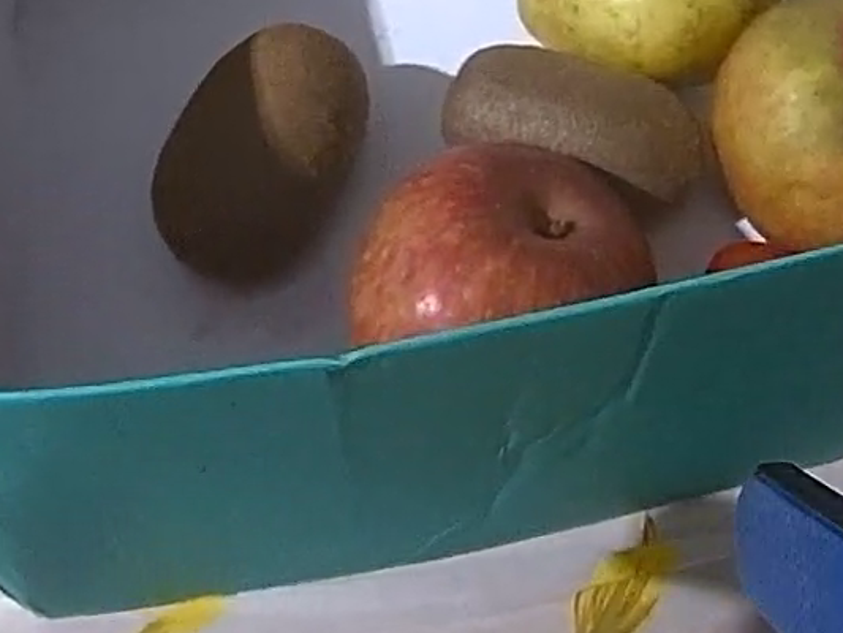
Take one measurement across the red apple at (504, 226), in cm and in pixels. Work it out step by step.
Real span ≈ 6.2 cm
Endpoints: (357, 257), (626, 202)
Span in the image = sqrt((626 - 357)^2 + (257 - 202)^2) = 275 px
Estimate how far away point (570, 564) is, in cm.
25.2
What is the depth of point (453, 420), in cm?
19.1
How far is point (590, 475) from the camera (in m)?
0.23
